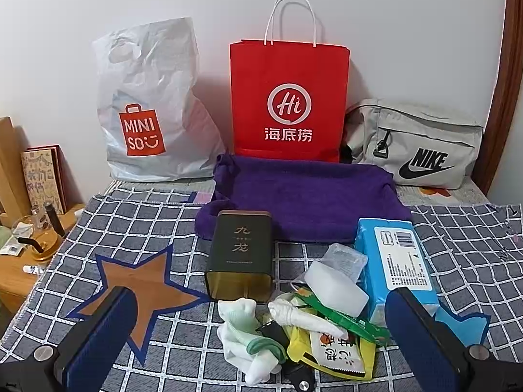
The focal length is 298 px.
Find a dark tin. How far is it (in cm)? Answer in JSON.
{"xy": [241, 254], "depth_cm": 35.5}
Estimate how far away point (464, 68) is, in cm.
58.5
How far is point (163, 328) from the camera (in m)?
0.33
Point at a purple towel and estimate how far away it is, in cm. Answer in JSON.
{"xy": [306, 198], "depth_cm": 56.2}
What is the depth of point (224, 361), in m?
0.30
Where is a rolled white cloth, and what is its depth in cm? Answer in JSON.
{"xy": [295, 315], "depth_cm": 28.1}
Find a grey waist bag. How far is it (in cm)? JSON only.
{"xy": [417, 142], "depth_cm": 56.5}
